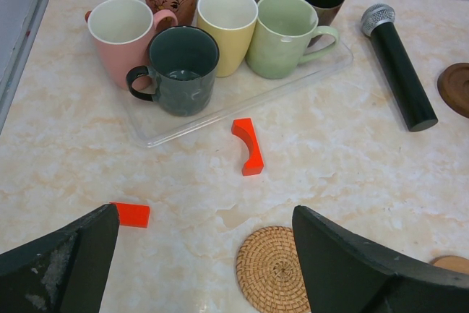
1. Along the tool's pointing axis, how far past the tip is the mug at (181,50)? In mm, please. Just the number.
330
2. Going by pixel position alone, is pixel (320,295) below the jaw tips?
yes
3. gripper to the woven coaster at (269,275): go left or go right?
right
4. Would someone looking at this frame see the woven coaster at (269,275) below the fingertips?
yes
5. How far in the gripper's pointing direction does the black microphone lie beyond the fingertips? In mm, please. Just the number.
286
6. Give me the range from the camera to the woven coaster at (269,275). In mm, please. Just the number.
366
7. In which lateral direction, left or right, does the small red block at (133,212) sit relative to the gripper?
left
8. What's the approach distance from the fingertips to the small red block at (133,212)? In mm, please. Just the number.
128
